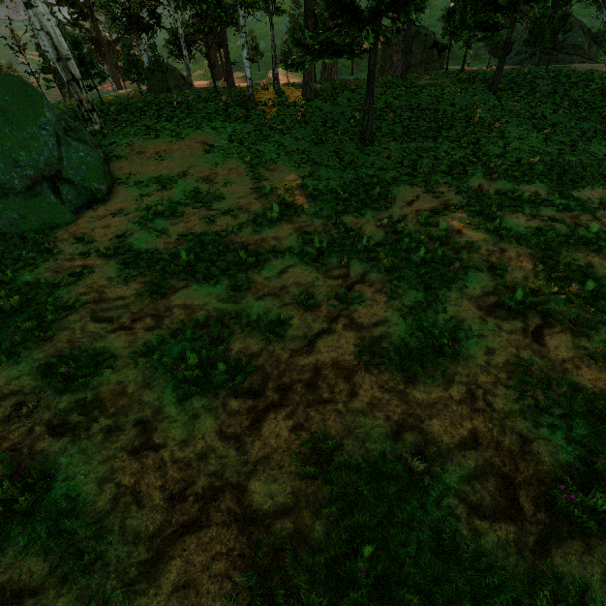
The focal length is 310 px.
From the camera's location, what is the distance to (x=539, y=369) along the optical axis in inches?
230

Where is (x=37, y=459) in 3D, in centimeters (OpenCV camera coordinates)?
(-415, 244, 485)

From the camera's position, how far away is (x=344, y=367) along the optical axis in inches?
247

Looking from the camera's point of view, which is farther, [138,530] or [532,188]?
[532,188]

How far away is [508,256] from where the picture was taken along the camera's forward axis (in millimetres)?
8836

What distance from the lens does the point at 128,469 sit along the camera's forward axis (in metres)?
4.83

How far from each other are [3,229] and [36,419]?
10.4 meters

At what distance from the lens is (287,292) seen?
27.4 feet

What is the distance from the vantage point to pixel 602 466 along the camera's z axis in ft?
14.3

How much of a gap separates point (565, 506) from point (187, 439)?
5.63 m

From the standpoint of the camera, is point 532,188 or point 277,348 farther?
point 532,188

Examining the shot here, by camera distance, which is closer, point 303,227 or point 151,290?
point 151,290

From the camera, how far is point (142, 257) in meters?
10.1

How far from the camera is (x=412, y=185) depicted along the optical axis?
13.5 meters

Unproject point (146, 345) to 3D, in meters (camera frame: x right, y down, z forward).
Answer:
(-3.47, 0.93, 6.90)

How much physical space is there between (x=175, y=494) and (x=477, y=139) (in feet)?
63.1

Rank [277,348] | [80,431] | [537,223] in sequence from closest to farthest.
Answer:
[80,431]
[277,348]
[537,223]

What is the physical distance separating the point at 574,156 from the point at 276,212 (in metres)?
15.2

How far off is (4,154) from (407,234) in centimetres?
1553

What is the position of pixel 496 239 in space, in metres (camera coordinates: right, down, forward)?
(5.96, -1.96, 9.55)

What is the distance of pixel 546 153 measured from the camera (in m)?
15.3

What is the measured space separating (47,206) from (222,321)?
10.4 meters

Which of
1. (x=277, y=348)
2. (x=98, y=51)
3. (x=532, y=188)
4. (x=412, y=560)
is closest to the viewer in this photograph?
(x=412, y=560)
